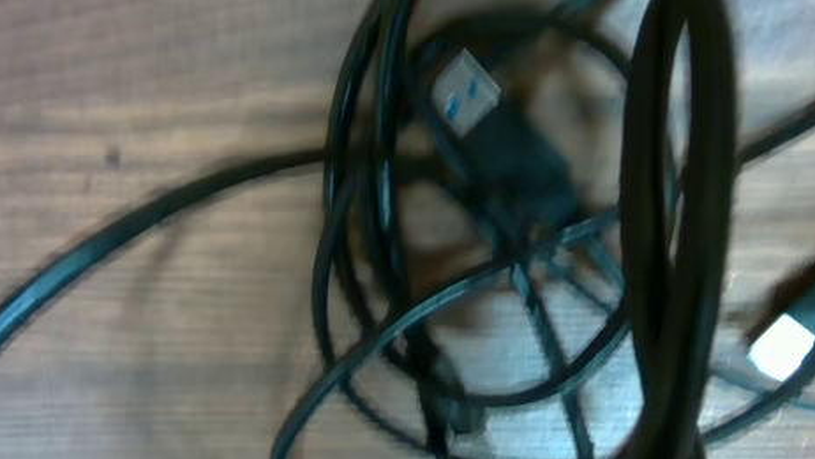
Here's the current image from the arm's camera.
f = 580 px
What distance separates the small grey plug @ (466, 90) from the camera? 13.1 cm
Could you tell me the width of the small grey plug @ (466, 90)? 1.4 cm
